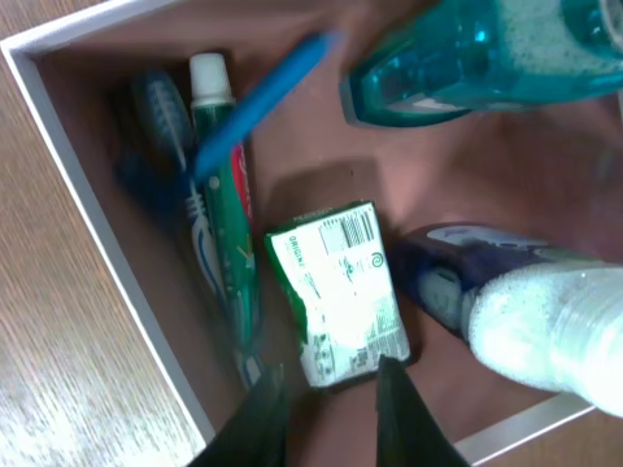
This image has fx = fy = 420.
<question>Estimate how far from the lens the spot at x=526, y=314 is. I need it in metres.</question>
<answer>Depth: 0.140 metres.</answer>
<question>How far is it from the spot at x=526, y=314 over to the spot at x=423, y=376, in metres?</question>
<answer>Estimated: 0.095 metres.</answer>
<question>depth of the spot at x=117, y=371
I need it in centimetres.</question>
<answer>It's 22.9 centimetres away.</answer>
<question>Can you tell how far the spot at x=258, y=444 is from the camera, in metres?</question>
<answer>Roughly 0.064 metres from the viewpoint.</answer>
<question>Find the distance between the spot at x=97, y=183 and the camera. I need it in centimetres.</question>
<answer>Around 13.5 centimetres.</answer>
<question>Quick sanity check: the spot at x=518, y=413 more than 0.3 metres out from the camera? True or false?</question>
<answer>False.</answer>
